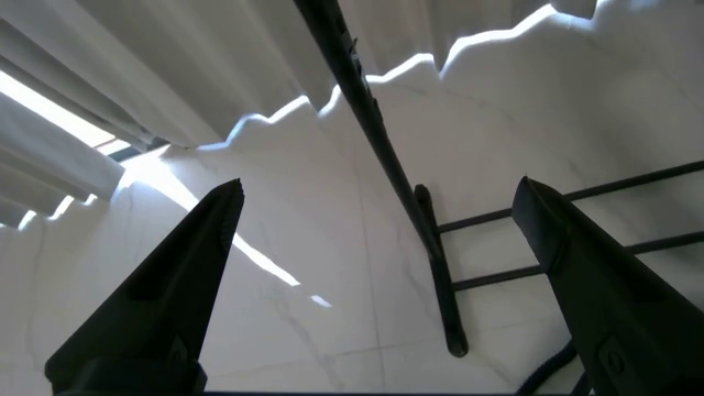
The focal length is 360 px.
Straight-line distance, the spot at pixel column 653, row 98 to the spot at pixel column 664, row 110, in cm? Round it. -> Around 4 cm, point to point.
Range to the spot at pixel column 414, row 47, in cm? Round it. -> Approximately 114 cm.
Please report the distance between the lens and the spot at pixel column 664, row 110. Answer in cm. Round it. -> It's roughly 82 cm from the lens.
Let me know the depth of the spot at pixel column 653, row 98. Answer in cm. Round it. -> The camera is 84 cm from the spot at pixel column 653, row 98.
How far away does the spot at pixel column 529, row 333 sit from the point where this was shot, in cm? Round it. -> Looks like 70 cm.
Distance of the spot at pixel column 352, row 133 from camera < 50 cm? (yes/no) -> no
